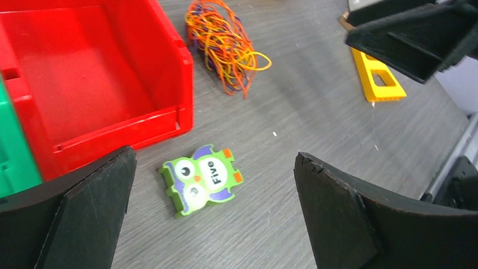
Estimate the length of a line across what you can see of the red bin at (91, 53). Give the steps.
Physical size ~ 12.1 cm
Edges: (3, 79), (164, 14)
Size in pixels = sqrt((164 - 3)**2 + (79 - 14)**2) = 174 px
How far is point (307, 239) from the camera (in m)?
0.285
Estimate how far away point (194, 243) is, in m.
0.234
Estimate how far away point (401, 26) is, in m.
0.237
